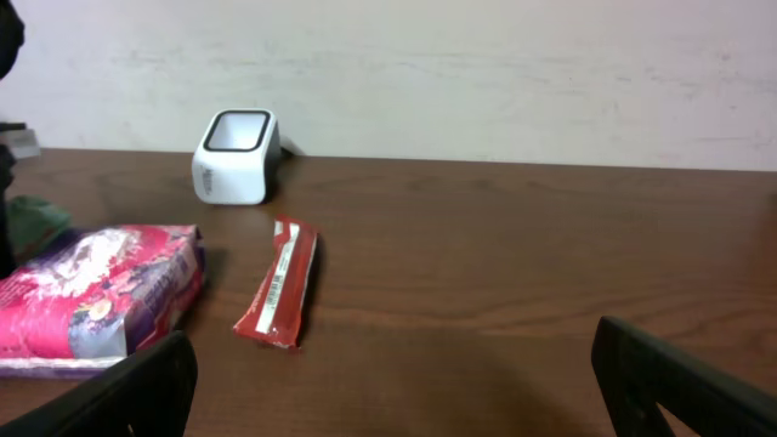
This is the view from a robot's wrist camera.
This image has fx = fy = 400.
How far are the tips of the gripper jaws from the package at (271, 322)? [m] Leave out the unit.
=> 0.216
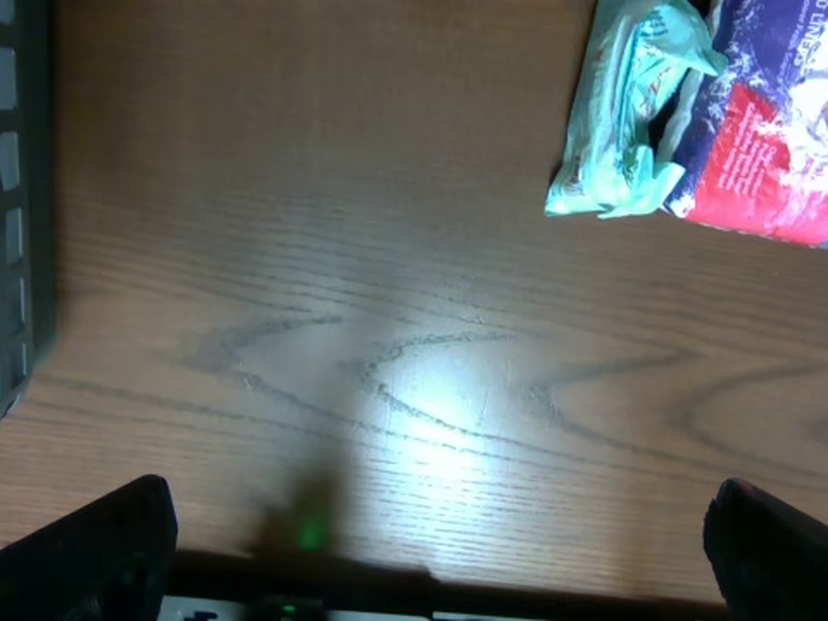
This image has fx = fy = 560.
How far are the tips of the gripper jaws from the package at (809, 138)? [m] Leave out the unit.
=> 0.256
